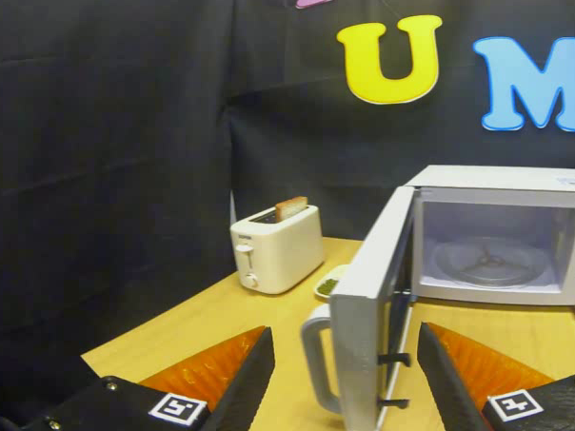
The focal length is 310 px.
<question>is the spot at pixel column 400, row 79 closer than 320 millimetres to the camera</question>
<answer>No.</answer>
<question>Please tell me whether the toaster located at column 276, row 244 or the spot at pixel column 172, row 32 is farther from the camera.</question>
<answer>The spot at pixel column 172, row 32 lies farther out.</answer>
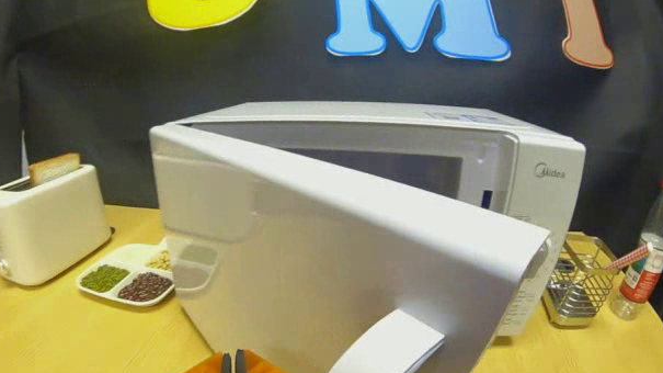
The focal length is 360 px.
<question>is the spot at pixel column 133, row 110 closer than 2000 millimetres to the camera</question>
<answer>Yes.</answer>
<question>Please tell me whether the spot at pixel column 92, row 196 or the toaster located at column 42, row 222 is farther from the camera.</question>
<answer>The spot at pixel column 92, row 196 lies farther out.</answer>
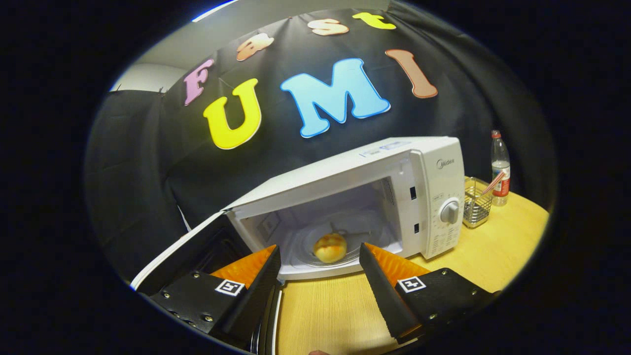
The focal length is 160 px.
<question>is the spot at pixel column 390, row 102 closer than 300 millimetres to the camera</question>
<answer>No.</answer>
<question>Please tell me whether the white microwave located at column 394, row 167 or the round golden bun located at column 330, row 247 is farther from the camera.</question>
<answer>The round golden bun lies farther out.</answer>
